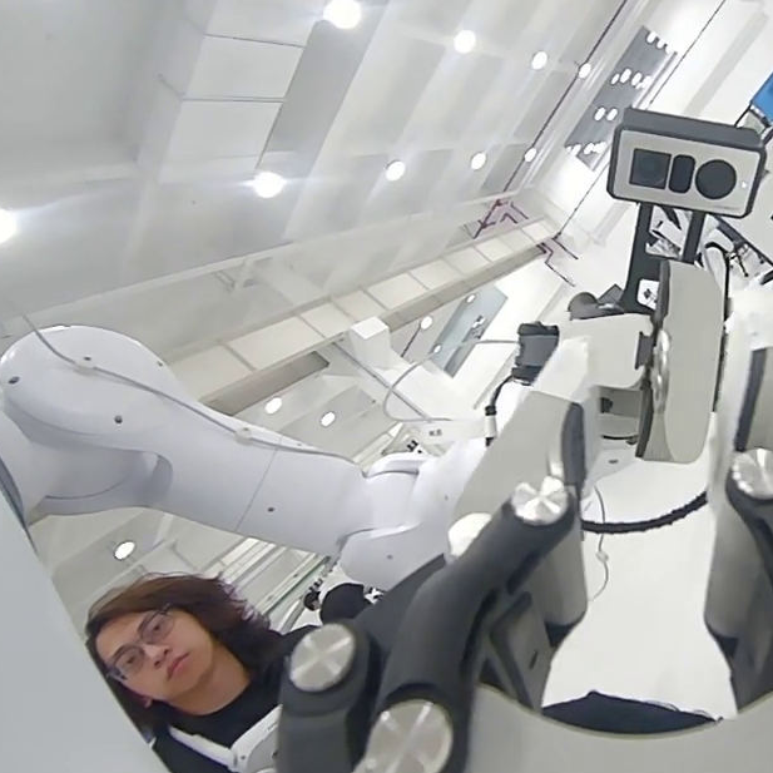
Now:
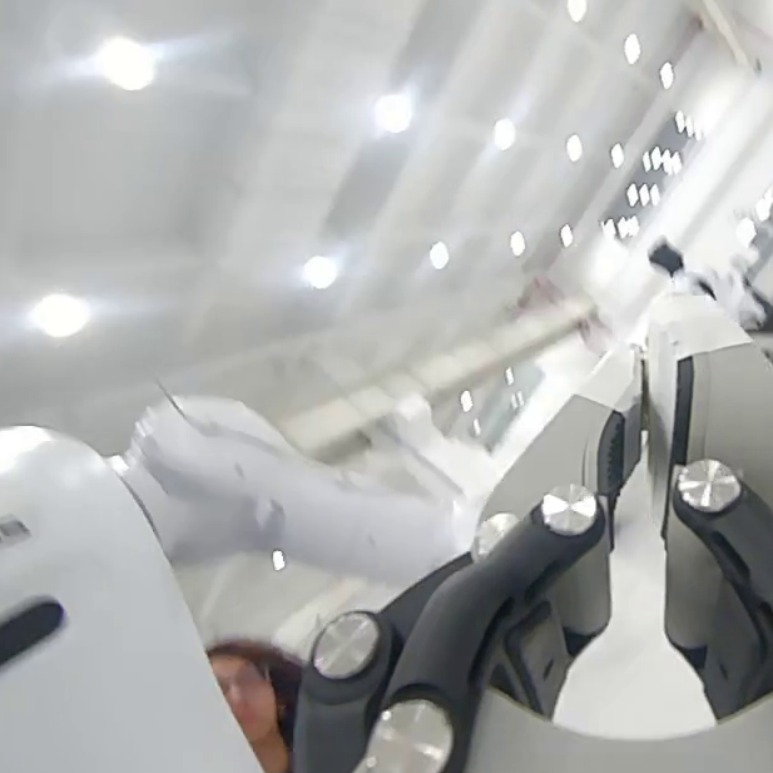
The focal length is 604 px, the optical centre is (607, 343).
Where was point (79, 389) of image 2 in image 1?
[11, 308]
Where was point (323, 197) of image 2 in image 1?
[268, 105]
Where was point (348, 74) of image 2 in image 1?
out of view
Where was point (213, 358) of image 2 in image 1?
[155, 277]
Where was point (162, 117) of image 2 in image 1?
[83, 10]
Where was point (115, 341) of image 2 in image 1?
[47, 258]
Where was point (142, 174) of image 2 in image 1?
[64, 75]
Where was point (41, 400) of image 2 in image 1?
out of view
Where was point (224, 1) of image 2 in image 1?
out of view
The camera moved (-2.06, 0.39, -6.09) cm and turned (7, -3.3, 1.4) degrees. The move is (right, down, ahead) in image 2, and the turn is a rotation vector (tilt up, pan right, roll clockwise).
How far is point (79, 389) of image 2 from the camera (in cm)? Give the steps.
Match in image 1: (11, 308)
Lens distortion: too large to triangulate
Estimated depth ≈ 327.4 cm
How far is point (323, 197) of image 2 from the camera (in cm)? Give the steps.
Match in image 1: (268, 105)
Lens distortion: too large to triangulate
Estimated depth ≈ 379.3 cm
